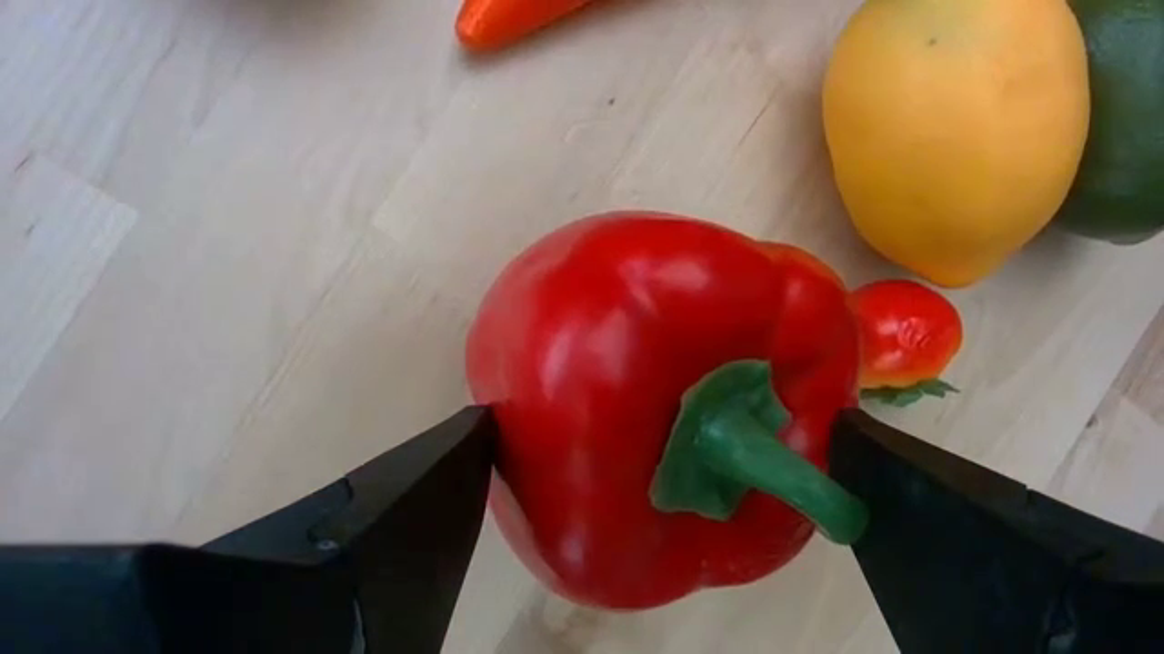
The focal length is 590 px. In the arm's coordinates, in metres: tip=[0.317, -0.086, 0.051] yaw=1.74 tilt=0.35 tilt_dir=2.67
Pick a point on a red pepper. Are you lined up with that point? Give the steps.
Red pepper: pixel (657, 400)
Spot straight below the gripper: (641, 435)
Gap right in the image ≈ -0.002 m
Gap up in the image ≈ 0.011 m
Image right, in the arm's axes = (cos(yaw), sin(yaw)) = (cos(1.74), sin(1.74)) = (-0.168, 0.986)
Image up, in the arm's axes = (-sin(yaw), cos(yaw)) = (-0.986, -0.168)
Move = gap right × image right + gap up × image up = -0.002 × (-0.168, 0.986) + 0.011 × (-0.986, -0.168) = (-0.011, -0.004) m
New position = tip + move = (0.317, -0.086) + (-0.011, -0.004) = (0.306, -0.090) m
Length of the move = √((-0.011)² + (-0.004)²) = 0.012 m
Lined up (within 0.02 m)? 0.012 < 0.02, so yes
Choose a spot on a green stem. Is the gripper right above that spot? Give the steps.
Green stem: pixel (739, 445)
Spot straight below the gripper: (641, 435)
Gap right in the image ≈ 0.009 m
Gap up in the image ≈ 0.004 m
Image right, in the arm's axes = (cos(yaw), sin(yaw)) = (cos(1.74), sin(1.74)) = (-0.168, 0.986)
Image up, in the arm's axes = (-sin(yaw), cos(yaw)) = (-0.986, -0.168)
Move = gap right × image right + gap up × image up = 0.009 × (-0.168, 0.986) + 0.004 × (-0.986, -0.168) = (-0.005, 0.008) m
New position = tip + move = (0.317, -0.086) + (-0.005, 0.008) = (0.312, -0.078) m
Length of the move = √((-0.005)² + 0.008²) = 0.009 m
Lined up (within 0.02 m)? 0.009 < 0.02, so yes
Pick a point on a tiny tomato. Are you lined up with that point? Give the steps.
Tiny tomato: pixel (904, 331)
Spot straight below the gripper: (641, 435)
Gap right in the image ≈ 0.082 m
Gap up in the image ≈ 0.016 m
Image right, in the arm's axes = (cos(yaw), sin(yaw)) = (cos(1.74), sin(1.74)) = (-0.168, 0.986)
Image up, in the arm's axes = (-sin(yaw), cos(yaw)) = (-0.986, -0.168)
Move = gap right × image right + gap up × image up = 0.082 × (-0.168, 0.986) + 0.016 × (-0.986, -0.168) = (-0.030, 0.078) m
New position = tip + move = (0.317, -0.086) + (-0.030, 0.078) = (0.287, -0.008) m
Length of the move = √((-0.030)² + 0.078²) = 0.084 m
Lined up (within 0.02 m)? 0.084 ≥ 0.02, so no
